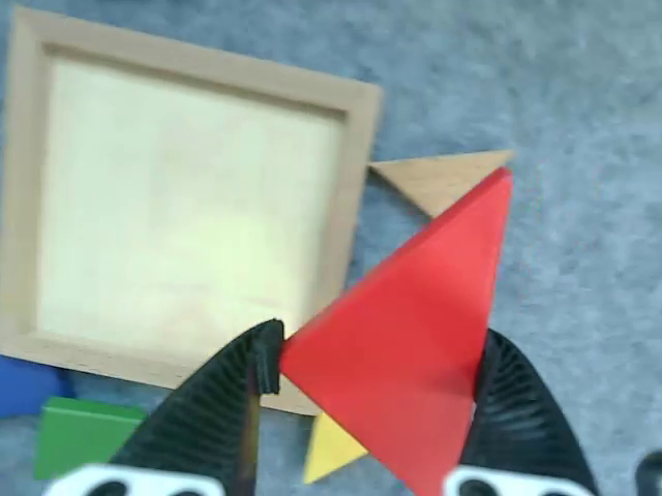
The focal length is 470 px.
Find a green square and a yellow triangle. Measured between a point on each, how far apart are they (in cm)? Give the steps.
Green square: pixel (81, 431), depth ≈ 17.3 cm
Yellow triangle: pixel (334, 448), depth ≈ 17.7 cm
Offset across the image ≈ 9.4 cm
Depth offset = 17.7 - 17.3 = 0.4 cm
Total distance = √(offset across the image² + depth offset²) = √(9.4² + 0.4²) = 9.4 cm
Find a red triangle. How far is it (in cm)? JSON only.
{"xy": [387, 361], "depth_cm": 10.7}
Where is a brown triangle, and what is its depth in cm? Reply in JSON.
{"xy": [432, 181], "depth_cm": 15.6}
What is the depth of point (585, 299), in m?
0.170
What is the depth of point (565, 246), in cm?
16.7
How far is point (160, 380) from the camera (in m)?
0.170
